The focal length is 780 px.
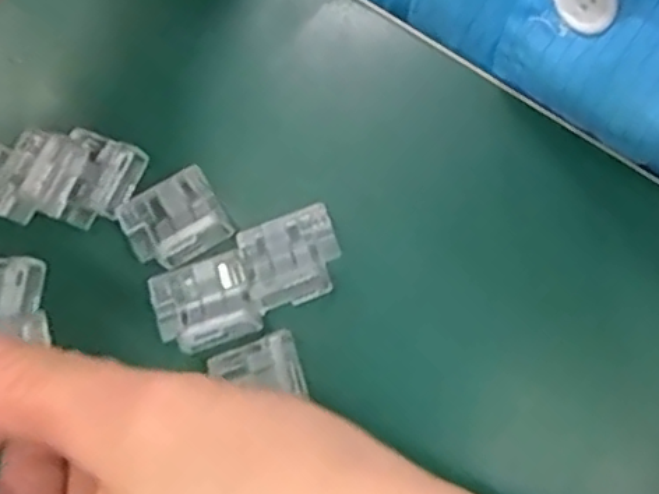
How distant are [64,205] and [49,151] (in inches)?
0.72

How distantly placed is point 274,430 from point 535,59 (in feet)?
0.435

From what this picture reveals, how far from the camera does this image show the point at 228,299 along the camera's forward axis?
0.781 ft

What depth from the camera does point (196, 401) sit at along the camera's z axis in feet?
0.485

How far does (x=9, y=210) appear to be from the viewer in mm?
256

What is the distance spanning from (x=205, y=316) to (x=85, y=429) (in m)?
0.090

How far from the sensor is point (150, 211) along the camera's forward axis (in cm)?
25.1

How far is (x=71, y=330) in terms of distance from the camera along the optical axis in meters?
0.253

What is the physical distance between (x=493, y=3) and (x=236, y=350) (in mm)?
133

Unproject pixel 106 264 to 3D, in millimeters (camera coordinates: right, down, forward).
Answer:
(-68, 5, 256)

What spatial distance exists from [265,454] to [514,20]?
0.457 feet

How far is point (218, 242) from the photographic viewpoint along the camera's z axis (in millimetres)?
249

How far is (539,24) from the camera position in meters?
0.208

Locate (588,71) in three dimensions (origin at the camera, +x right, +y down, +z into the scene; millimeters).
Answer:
(70, -47, 199)

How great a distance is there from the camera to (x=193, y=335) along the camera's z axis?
23.6 centimetres

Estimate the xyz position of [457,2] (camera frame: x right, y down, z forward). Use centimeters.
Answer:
(4.3, -8.3, 25.4)

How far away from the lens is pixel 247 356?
0.238m
